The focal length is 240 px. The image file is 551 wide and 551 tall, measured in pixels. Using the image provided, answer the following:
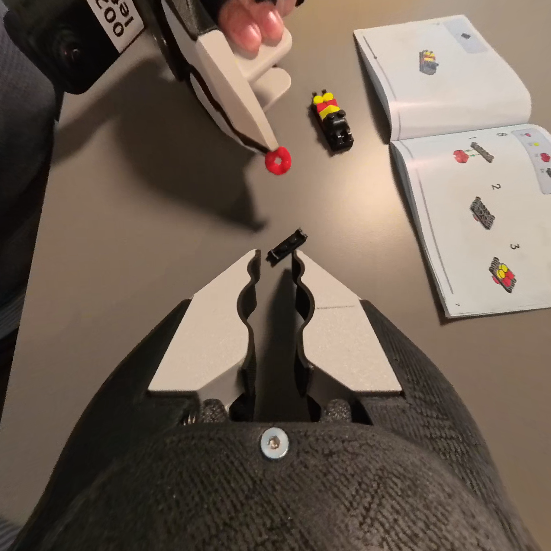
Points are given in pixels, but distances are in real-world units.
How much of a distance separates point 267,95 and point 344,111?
0.190 feet

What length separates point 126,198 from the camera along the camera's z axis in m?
0.185

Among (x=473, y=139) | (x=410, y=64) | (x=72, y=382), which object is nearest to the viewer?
(x=72, y=382)

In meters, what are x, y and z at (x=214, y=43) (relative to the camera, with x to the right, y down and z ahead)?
(-0.032, -0.120, 0.126)

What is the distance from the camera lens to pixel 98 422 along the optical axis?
0.190 ft

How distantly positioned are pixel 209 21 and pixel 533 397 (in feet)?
0.862

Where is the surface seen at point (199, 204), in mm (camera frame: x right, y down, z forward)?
(-56, -53, 180)

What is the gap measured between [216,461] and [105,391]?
3.7 centimetres

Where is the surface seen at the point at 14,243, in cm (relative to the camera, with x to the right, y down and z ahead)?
(-25.0, -3.1, 23.4)

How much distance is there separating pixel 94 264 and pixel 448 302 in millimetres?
232

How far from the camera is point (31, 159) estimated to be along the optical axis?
22.4 centimetres

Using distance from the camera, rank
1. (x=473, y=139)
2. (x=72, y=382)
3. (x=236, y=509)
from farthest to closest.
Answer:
(x=473, y=139), (x=72, y=382), (x=236, y=509)

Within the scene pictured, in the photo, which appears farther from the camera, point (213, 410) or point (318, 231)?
point (318, 231)

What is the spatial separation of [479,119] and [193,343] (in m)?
0.248

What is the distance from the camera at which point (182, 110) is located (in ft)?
0.683

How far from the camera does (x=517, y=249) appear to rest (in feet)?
0.501

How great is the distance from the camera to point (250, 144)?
0.488 ft

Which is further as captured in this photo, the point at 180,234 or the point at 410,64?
the point at 410,64

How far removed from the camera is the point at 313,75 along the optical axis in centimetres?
21.2

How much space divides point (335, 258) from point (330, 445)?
124mm

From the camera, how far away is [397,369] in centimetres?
6.9

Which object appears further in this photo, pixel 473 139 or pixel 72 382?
pixel 473 139

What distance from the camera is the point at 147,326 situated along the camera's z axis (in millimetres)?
155
